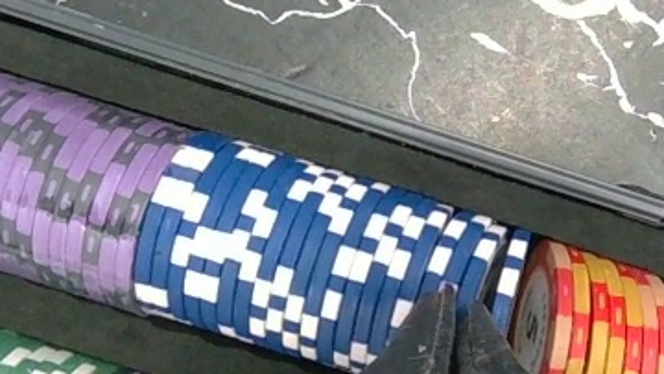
Need depth of the point at (288,210) from the camera.
(A) 0.069 m
(B) 0.155 m
(C) 0.046 m
(D) 0.104 m
Answer: B
what depth is the point at (248,102) at
(A) 0.173 m
(B) 0.289 m
Answer: A
Estimate depth: the point at (19,365).
(A) 0.168 m
(B) 0.108 m
Answer: A
Is it the point at (301,135) or the point at (585,148) that's farther from the camera?
(A) the point at (301,135)
(B) the point at (585,148)
Answer: B
Along the viewing direction, how far away is the point at (187,323)?
(A) 0.351 m
(B) 0.080 m
(C) 0.038 m
(D) 0.167 m
Answer: D
